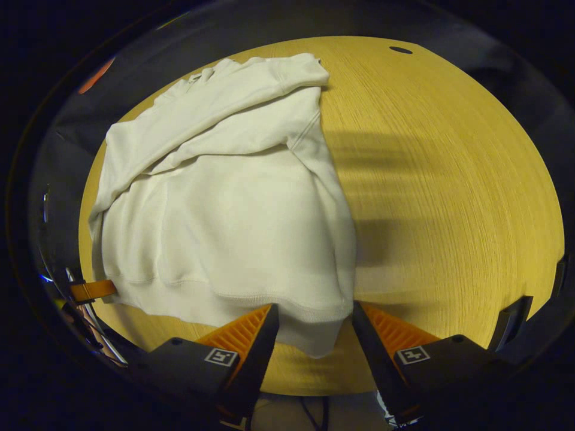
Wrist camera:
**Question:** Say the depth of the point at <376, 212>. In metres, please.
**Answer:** 0.143

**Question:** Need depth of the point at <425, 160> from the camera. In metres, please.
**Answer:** 0.142

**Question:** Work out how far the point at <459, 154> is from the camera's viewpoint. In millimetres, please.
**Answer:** 133

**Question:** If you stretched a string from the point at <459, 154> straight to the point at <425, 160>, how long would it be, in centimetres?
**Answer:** 5.2

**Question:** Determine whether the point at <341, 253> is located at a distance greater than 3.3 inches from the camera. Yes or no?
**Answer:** Yes.

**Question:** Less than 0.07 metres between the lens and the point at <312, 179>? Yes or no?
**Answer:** No.

